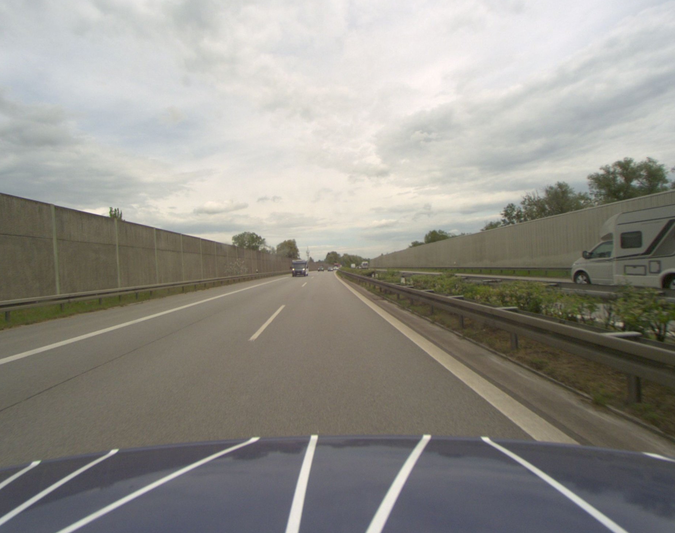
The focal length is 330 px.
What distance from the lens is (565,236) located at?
2519 centimetres

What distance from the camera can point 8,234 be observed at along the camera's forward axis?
1066 centimetres

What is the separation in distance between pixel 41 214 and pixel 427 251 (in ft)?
175

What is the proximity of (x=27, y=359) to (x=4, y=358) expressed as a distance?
52cm

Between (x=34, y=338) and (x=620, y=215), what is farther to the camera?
(x=620, y=215)

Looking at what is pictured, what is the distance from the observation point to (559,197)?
72962mm

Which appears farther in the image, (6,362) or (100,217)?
(100,217)

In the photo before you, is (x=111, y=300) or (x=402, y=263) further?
(x=402, y=263)

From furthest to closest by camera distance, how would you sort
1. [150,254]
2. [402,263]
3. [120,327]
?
[402,263] > [150,254] > [120,327]

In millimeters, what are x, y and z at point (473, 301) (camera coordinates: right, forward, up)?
(3139, 8026, -814)

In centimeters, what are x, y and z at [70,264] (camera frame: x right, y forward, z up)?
(-1136, 1329, 9)

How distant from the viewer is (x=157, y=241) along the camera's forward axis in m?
20.7

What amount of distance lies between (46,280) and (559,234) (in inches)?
1214

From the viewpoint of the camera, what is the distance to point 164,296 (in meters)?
17.9

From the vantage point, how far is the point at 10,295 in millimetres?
10604

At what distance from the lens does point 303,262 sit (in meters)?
51.7

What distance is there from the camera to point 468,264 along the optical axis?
4147 cm

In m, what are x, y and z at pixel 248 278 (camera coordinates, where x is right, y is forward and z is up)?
(-11.34, 41.07, -1.47)

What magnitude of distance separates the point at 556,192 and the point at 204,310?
8303 cm

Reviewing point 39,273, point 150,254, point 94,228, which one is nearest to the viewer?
point 39,273

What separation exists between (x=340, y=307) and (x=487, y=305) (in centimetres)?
704

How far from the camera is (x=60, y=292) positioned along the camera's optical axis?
12741 mm

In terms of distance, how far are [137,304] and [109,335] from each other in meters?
7.64
